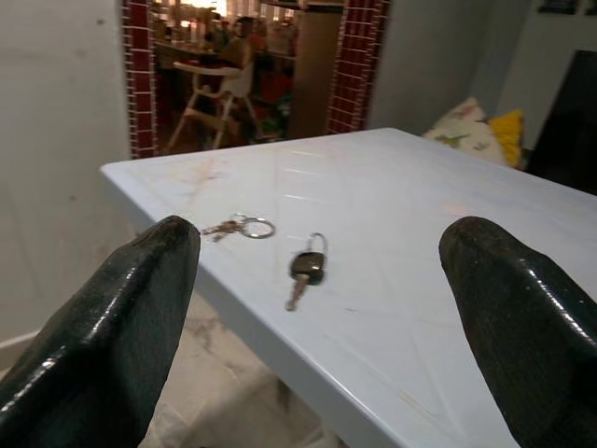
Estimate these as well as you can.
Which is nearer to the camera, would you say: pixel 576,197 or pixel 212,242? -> That's pixel 212,242.
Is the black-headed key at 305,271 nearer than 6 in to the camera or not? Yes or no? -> no
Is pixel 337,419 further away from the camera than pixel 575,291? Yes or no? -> yes
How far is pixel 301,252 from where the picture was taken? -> Depth: 15 in.
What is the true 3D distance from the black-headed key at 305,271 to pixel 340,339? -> Looks like 3 in.
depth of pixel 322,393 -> Depth: 10 in.
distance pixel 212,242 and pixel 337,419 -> Straight line: 9 in.
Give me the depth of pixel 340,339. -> Roughly 12 in from the viewpoint.
